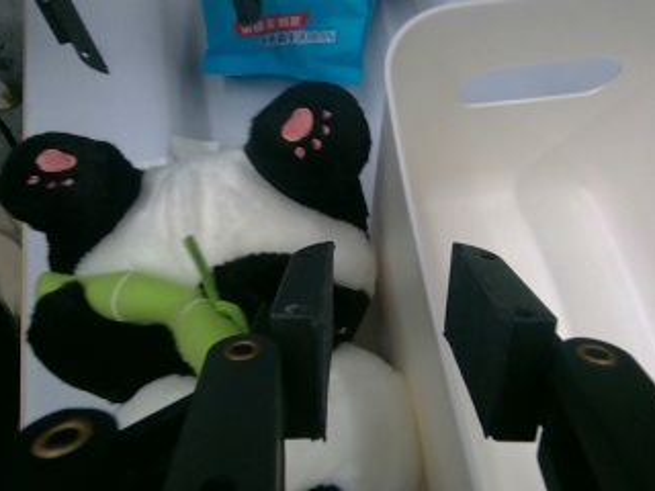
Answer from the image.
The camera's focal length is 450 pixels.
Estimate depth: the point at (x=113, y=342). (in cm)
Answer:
17.9 cm
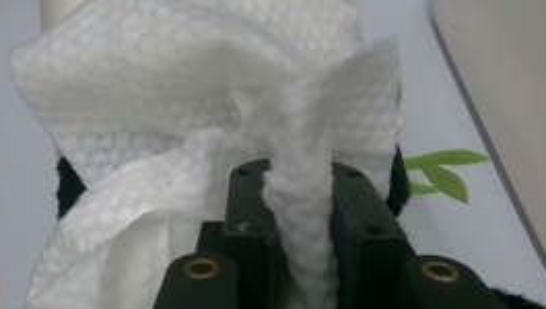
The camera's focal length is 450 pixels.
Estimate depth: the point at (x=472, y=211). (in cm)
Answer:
26.8 cm
